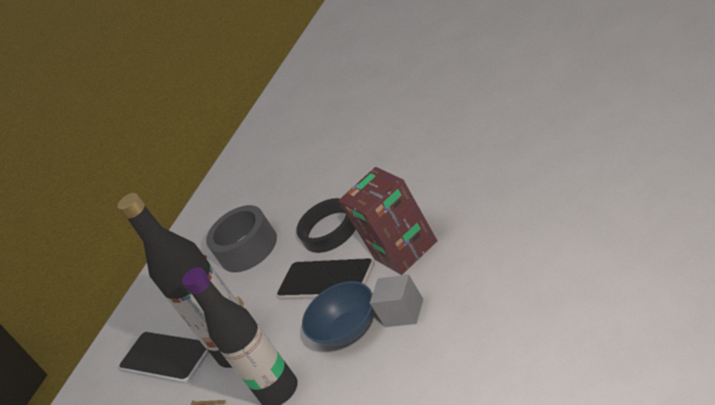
Q: Depth to the surface at [5, 256], please.
A: Approximately 3.59m
Q: Distance between the phone seen at [164, 357] and the surface at [197, 223] please
A: Approximately 0.31m
Q: is the camera less than 0.9m away from the surface at [204, 339]
(yes/no)
A: No
Q: Where along the depth axis is the block seen at [396, 300], counting from the camera?
A: Approximately 1.51m
